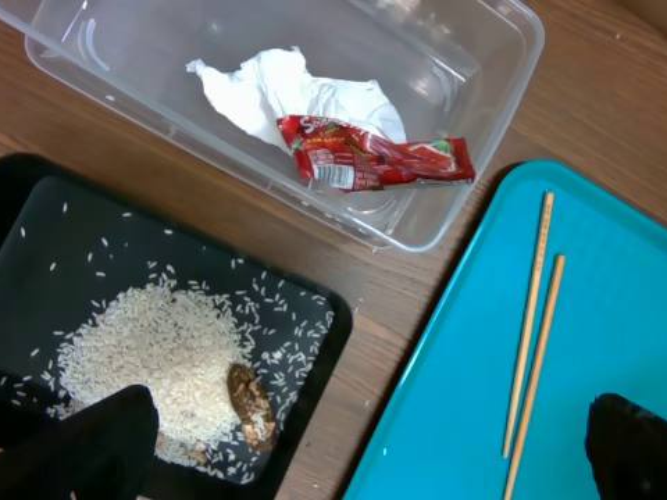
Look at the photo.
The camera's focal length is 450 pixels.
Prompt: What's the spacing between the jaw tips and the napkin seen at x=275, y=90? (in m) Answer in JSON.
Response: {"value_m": 0.276}

